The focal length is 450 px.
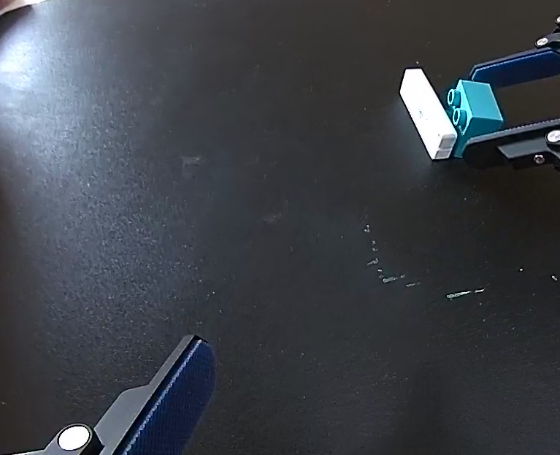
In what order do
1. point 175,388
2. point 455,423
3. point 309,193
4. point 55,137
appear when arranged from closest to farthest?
point 175,388, point 455,423, point 309,193, point 55,137

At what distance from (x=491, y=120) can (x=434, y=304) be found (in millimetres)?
100

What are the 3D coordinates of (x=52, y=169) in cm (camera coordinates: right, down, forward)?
(-12.7, -3.0, 22.4)

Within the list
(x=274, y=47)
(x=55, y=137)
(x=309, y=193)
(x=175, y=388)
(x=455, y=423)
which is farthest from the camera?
(x=274, y=47)

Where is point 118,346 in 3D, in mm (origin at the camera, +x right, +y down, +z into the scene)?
(-69, 48, 173)

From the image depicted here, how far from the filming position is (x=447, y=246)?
0.653 ft

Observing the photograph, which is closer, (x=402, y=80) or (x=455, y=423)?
(x=455, y=423)

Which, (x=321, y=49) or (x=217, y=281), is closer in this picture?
(x=217, y=281)

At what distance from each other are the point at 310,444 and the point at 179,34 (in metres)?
0.267

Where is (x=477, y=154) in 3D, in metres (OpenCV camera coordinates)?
(0.094, -0.036, 0.200)

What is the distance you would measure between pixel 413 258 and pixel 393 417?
0.073 meters

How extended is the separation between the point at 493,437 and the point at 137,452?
0.451 feet

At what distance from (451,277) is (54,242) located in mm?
189

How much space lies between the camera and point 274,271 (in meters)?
0.193

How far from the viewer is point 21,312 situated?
18.0cm

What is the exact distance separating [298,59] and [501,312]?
0.196 metres

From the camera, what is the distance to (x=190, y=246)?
0.199 meters

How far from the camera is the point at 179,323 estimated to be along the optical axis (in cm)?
17.9

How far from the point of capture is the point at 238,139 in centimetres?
23.5

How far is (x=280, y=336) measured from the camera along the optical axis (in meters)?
0.176

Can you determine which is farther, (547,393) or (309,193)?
(309,193)

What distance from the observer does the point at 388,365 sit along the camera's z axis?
16.9 centimetres

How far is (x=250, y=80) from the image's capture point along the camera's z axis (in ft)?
0.862
